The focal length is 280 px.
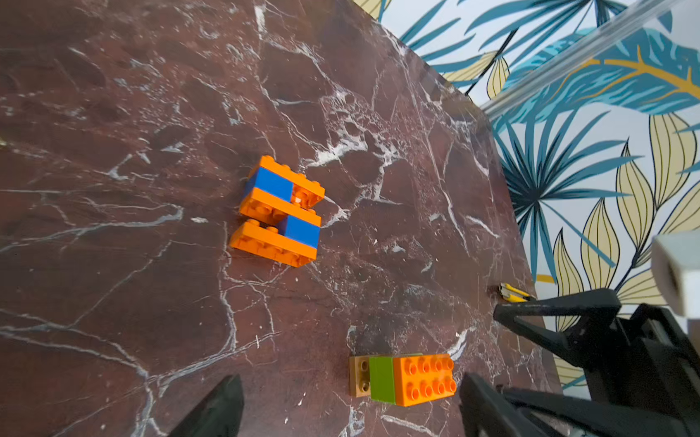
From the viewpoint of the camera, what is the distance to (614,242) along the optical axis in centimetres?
56.5

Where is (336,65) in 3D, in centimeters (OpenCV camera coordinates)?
(-1.9, -19.8, 39.1)

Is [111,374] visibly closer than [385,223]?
Yes

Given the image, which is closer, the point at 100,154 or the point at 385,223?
the point at 100,154

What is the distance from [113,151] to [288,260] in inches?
5.71

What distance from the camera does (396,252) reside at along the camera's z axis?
1.159 ft

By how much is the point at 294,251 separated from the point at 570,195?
0.687 m

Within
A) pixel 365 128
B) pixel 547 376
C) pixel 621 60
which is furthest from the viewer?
pixel 621 60

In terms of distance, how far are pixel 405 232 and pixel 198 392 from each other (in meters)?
0.278

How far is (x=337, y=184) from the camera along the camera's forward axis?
1.058 ft

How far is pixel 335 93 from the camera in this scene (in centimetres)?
37.1

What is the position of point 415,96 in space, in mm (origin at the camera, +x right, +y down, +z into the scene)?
(122, -211, 523)

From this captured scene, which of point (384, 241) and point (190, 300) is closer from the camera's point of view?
point (190, 300)

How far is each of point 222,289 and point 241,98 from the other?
173mm

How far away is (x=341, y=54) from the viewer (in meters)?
0.407

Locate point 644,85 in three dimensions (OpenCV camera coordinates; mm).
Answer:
(583, -246, 557)

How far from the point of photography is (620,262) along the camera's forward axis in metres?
0.555

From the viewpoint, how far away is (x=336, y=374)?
0.814ft

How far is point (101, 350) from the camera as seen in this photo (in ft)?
0.519

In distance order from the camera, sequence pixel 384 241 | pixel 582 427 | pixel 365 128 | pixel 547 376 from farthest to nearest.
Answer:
1. pixel 547 376
2. pixel 365 128
3. pixel 384 241
4. pixel 582 427

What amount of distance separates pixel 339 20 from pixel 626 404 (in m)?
0.509

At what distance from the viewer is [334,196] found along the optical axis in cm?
31.3

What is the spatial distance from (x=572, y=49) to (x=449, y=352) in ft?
2.314
